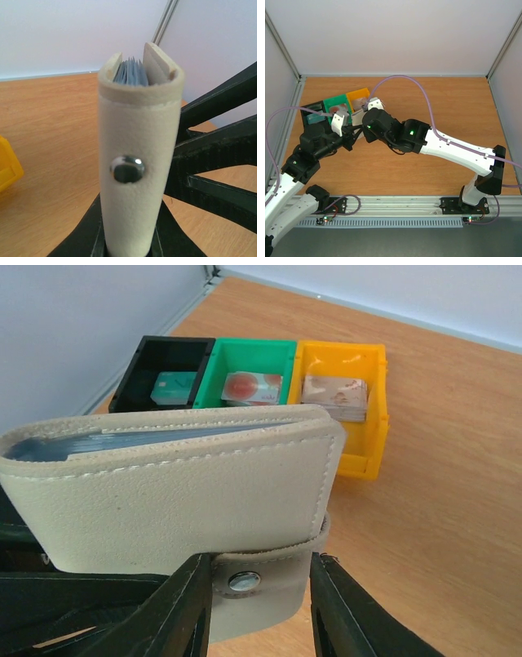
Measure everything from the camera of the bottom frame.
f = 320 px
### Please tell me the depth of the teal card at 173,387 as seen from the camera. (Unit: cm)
51.7

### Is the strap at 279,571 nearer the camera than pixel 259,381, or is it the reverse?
strap at 279,571

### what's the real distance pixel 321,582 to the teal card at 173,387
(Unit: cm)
48.5

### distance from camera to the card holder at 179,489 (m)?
0.075

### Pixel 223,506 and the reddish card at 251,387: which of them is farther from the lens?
reddish card at 251,387

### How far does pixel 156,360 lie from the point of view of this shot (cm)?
51.7

